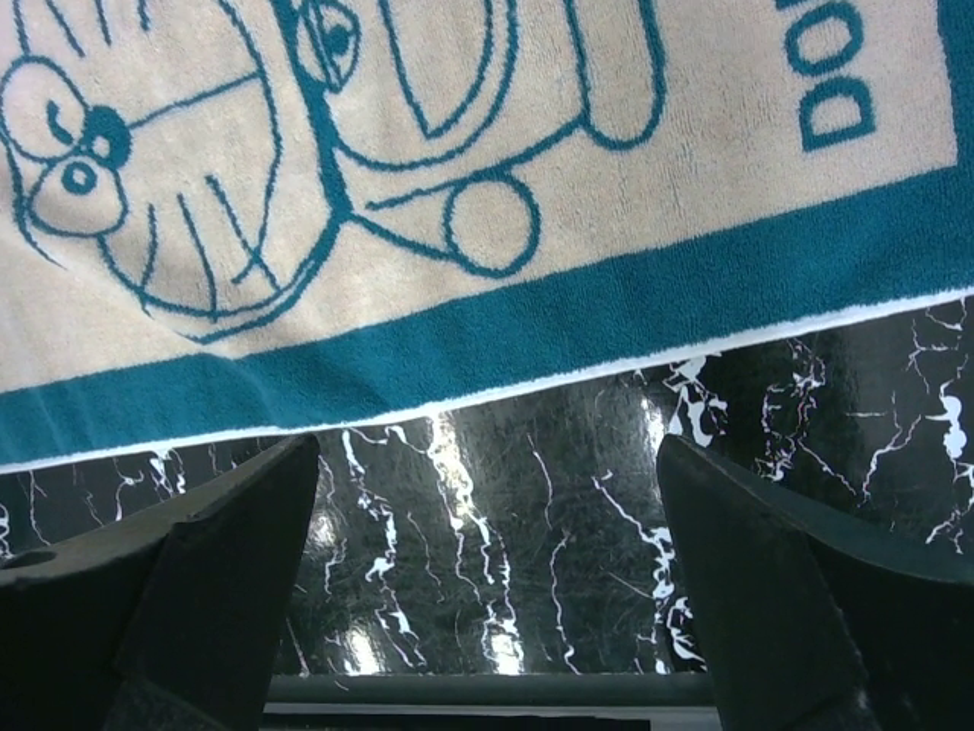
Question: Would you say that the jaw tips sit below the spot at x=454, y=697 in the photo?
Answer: No.

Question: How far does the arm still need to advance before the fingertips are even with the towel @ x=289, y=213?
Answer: Roughly 16 centimeters.

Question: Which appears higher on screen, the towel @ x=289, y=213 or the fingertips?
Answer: The towel @ x=289, y=213 is higher in the picture.

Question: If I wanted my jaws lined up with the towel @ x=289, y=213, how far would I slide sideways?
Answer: From here, 10 centimeters left.

